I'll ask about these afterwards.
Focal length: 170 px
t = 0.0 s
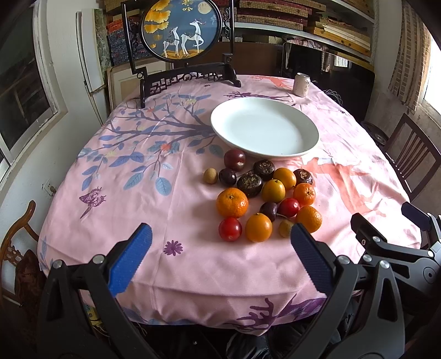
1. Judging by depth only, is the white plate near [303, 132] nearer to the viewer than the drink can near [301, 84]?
Yep.
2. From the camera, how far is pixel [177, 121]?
Approximately 42.5cm.
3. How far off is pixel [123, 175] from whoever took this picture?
Approximately 29.8cm.
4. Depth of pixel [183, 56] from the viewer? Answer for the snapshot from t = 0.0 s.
Approximately 50.0cm.
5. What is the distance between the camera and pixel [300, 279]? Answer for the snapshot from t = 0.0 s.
Approximately 16.3cm.
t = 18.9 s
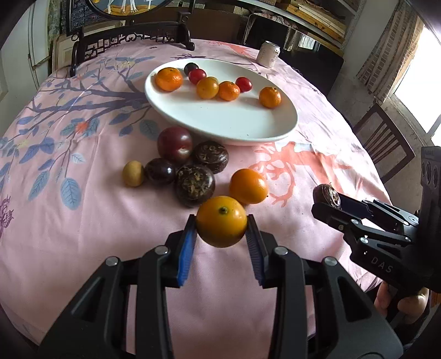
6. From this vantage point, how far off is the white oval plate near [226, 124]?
Approximately 23.1cm.
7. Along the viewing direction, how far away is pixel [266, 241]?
Approximately 8.9cm.
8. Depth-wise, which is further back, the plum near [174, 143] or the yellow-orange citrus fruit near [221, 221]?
The plum.
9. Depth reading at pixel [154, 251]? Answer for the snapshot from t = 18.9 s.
Approximately 7.4cm.
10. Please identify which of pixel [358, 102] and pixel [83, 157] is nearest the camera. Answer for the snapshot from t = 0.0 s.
Pixel [83, 157].
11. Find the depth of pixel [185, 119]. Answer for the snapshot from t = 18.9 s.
Approximately 21.6cm.
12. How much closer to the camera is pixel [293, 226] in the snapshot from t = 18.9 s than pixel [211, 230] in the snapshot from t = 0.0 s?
5.3cm.
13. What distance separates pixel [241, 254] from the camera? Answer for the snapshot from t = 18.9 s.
Approximately 14.4cm.
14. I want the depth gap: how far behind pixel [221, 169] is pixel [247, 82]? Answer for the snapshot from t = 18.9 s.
Approximately 9.7cm.
